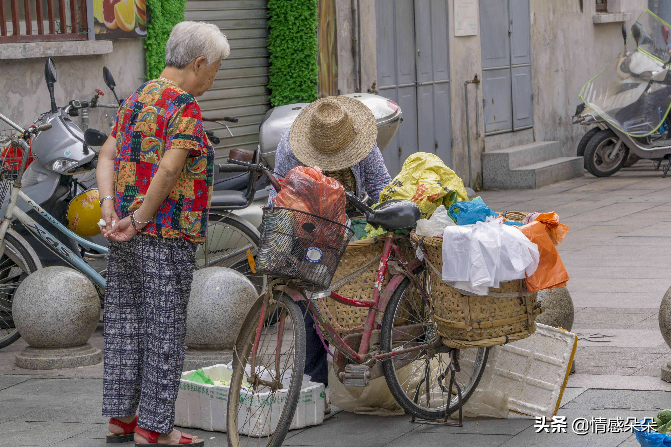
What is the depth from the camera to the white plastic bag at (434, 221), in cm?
736.3
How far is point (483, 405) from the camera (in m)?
8.102
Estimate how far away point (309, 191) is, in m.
6.969
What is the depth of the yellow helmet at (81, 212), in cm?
1148.4
